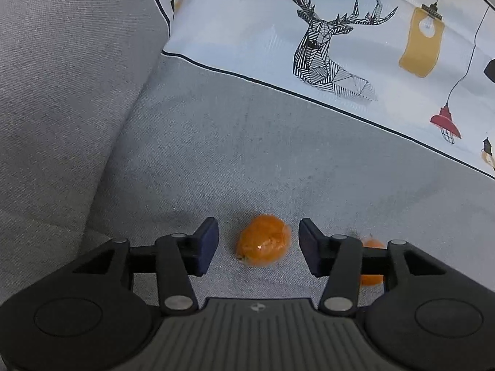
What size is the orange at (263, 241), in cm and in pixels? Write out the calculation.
Real size ≈ 4.0 cm
Edge pixels: (252, 265), (276, 217)
Size in the image = √((276 - 252)² + (265 - 217)²) = 54 px
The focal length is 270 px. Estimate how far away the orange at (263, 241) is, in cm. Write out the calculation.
Depth = focal length · real size / size in the image = 270 · 4.0 / 54 = 20.0 cm
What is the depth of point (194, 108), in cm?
25.6
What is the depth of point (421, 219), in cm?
26.5
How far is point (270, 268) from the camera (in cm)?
20.0
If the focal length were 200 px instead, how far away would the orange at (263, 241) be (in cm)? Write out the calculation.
Depth = focal length · real size / size in the image = 200 · 4.0 / 54 = 14.8 cm
